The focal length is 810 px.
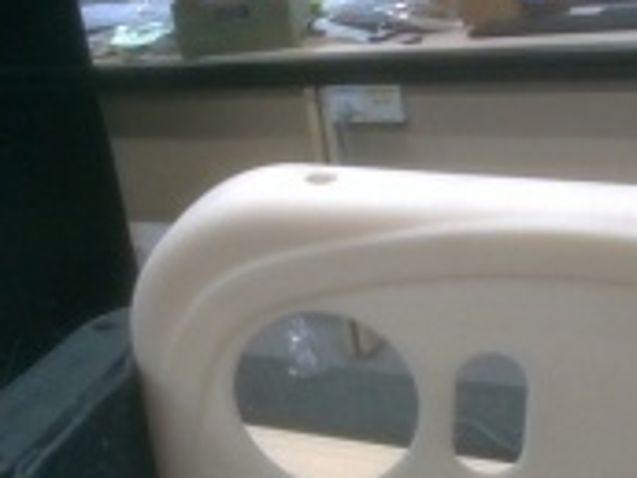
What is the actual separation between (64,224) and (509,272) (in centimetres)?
156.3

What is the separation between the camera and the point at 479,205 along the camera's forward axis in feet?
0.227

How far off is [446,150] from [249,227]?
167.3 cm

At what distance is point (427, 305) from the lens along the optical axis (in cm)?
7.1

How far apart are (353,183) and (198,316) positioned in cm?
1.9

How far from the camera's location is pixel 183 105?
6.489 ft

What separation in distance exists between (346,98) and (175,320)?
1708mm

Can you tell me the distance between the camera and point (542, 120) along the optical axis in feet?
5.213

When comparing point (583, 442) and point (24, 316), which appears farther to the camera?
point (24, 316)

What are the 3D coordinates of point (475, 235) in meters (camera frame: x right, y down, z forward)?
(0.014, 0.000, 0.069)

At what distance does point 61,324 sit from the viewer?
5.430 ft

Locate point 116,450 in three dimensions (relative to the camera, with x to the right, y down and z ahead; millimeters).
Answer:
(-19, 20, 80)

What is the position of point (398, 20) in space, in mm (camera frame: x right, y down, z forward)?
(181, -480, 1794)

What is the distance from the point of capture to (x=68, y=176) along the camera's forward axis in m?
1.520

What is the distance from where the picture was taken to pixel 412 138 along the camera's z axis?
173.8 cm

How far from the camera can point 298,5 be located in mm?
1913

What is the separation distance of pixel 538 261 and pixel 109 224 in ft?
4.956

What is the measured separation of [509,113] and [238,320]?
1613 millimetres

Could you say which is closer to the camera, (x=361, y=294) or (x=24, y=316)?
(x=361, y=294)

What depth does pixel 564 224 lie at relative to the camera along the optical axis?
0.066 metres
